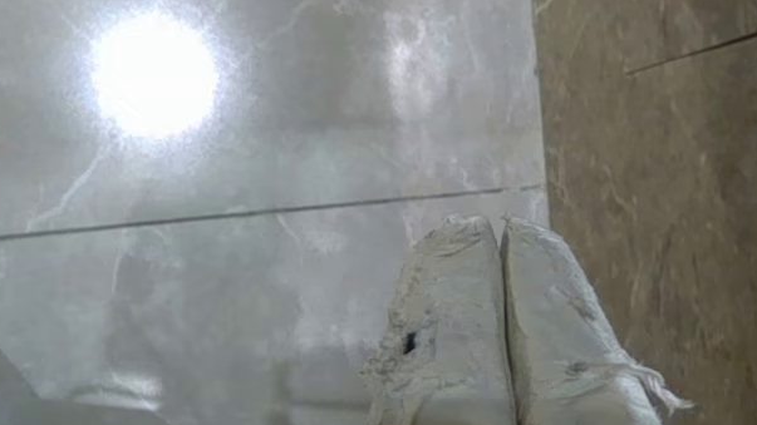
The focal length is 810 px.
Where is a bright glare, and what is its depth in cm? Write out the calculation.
Pixel: (152, 54)
Endpoints: (135, 18), (174, 134)
Apparent size = sqrt((174 - 135)**2 + (134 - 18)**2) = 122 px
Real size ~ 8.9 cm
Distance from the camera = focal length * real size / apparent size = 810 * 8.9 / 122 = 59.1 cm
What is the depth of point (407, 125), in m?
0.647
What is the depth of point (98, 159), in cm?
59.8
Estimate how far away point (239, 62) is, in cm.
61.3
